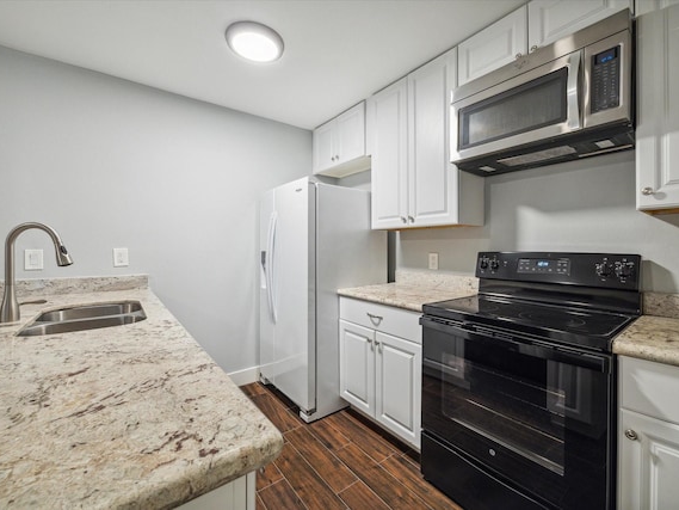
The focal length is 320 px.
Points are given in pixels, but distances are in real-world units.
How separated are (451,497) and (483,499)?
0.19 meters

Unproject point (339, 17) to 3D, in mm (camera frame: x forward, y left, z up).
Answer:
(1651, -3, 1235)

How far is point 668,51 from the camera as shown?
1136 mm

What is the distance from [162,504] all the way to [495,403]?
4.22 ft

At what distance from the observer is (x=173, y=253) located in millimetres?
2470

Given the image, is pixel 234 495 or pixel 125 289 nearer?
pixel 234 495

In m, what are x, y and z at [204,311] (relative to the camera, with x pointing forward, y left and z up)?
(2.60, 1.08, -0.45)

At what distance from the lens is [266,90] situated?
2388 millimetres

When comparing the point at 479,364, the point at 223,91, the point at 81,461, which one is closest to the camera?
the point at 81,461

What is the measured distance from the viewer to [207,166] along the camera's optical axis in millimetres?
2596

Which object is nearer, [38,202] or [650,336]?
[650,336]

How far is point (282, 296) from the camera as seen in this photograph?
242 centimetres

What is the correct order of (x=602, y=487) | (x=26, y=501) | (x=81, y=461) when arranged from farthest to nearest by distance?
(x=602, y=487), (x=81, y=461), (x=26, y=501)

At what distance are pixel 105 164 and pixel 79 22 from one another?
32.1 inches

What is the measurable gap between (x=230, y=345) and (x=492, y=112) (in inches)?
99.4

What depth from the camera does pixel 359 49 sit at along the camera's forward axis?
6.24ft

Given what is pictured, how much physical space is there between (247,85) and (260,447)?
245 cm

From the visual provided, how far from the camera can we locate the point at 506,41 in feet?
5.21

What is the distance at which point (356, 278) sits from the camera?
2380 mm

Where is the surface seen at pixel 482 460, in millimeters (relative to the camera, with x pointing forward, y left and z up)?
(1354, -622, -888)

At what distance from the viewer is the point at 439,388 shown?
1525 millimetres

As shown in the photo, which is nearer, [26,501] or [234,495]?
[26,501]

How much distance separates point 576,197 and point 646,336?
2.68ft
